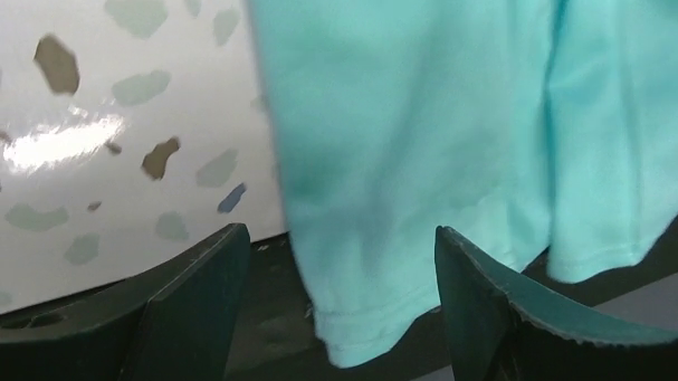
Is the gripper to the left of the cloth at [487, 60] in the image? Yes.
Along the approach vector, what's the offset from the TCP to the cloth? A rough figure will do. 9 centimetres.
